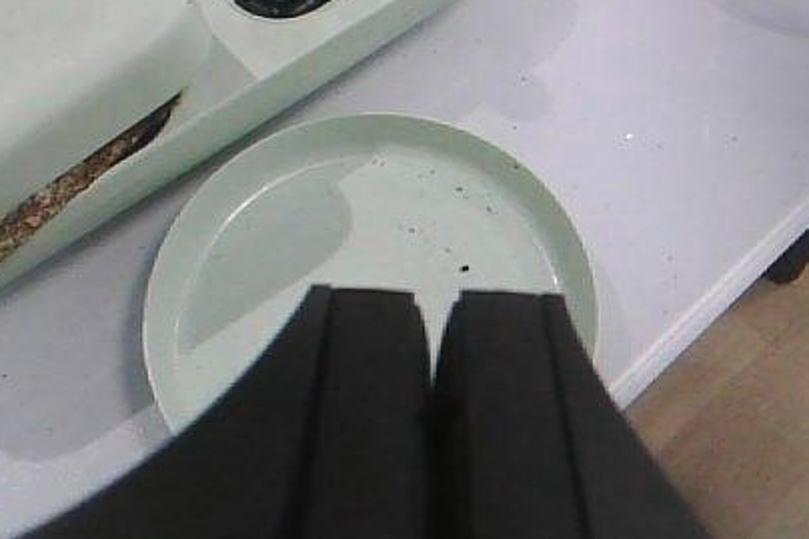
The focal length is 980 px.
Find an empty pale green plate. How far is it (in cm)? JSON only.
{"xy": [359, 223], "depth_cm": 44.1}
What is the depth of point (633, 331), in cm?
42.3
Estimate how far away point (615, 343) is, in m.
0.420
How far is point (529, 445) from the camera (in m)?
0.085
